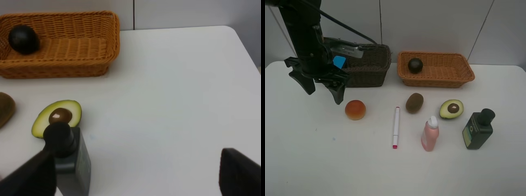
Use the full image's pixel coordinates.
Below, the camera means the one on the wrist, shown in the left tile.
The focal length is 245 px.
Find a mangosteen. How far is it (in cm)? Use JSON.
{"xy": [24, 38], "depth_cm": 57.8}
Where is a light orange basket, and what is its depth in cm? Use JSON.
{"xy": [61, 69], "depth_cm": 51.2}
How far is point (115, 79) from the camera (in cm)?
54.8
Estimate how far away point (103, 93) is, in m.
0.519
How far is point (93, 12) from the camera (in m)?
0.604
